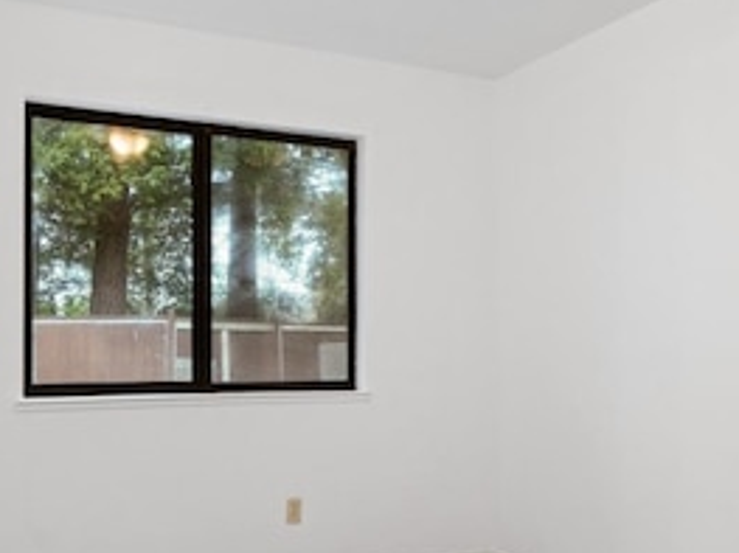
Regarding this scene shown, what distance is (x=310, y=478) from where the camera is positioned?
3681 millimetres

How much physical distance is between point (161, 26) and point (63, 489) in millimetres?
1983

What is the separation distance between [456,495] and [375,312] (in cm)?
102

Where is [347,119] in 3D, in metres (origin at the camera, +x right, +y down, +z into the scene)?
(-0.11, -0.73, 3.94)

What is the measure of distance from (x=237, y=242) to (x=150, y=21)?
1.00 meters

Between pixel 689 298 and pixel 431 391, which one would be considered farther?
pixel 431 391

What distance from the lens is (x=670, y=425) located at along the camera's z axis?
3123mm

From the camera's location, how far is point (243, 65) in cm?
371

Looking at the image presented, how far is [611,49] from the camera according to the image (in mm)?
3560

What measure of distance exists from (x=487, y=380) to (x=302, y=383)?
0.98 m

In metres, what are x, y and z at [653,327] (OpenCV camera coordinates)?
(1.13, 0.21, 3.24)

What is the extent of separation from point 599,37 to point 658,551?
2169mm

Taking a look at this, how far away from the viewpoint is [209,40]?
3645 millimetres

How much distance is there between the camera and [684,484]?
3042 millimetres

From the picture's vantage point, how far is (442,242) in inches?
163

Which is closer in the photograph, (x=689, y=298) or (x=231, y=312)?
(x=689, y=298)

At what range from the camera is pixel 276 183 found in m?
3.90

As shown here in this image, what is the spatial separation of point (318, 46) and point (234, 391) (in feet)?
5.33

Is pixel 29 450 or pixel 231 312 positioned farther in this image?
pixel 231 312

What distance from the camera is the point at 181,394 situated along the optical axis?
137 inches

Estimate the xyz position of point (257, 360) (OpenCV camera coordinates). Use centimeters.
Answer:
(-53, 41, 378)
